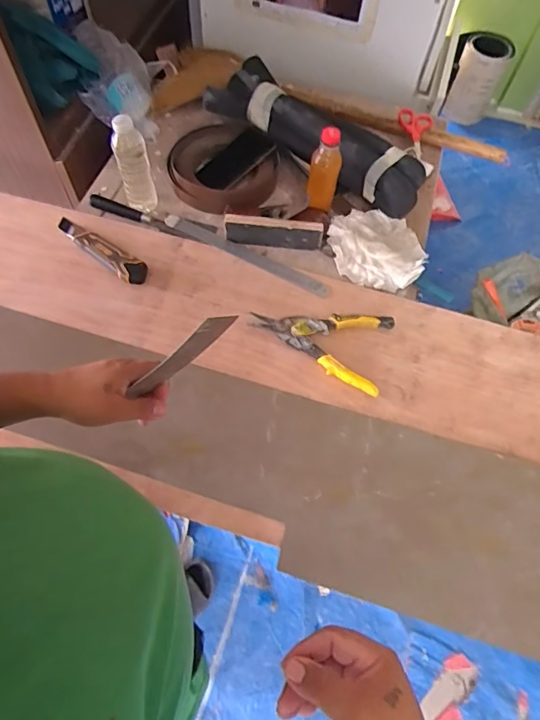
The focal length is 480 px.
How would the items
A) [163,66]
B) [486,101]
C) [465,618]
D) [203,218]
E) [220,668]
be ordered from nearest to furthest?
1. [465,618]
2. [203,218]
3. [163,66]
4. [220,668]
5. [486,101]

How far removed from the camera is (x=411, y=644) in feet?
4.228

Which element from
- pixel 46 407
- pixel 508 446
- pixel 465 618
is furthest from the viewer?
pixel 508 446

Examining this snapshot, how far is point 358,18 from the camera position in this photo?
3.260ft

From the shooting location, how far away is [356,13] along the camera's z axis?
0.984m

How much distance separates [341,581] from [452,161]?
6.419ft

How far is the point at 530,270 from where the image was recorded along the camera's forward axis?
1.089 meters

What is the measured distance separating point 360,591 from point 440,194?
1765 millimetres

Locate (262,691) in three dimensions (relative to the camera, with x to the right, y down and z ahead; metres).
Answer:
(-0.017, 0.797, 1.171)

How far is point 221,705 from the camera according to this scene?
3.858 ft

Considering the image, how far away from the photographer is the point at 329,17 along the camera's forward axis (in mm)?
1004

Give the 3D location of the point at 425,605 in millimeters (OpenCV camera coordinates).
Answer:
(200, 316, 623)

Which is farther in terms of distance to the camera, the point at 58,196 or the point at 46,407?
the point at 58,196

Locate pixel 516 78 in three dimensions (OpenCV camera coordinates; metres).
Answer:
(1.087, -1.243, 2.066)

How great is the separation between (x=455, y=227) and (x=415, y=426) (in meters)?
1.441

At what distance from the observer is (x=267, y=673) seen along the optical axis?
119.4cm

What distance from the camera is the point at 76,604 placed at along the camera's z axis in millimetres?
257

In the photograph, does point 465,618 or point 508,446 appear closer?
point 465,618

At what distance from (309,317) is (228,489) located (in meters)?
0.310

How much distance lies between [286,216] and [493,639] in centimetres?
71.9

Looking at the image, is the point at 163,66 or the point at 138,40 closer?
the point at 163,66

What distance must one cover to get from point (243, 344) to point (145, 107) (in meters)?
0.612

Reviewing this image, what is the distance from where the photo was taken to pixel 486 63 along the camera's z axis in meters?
1.958
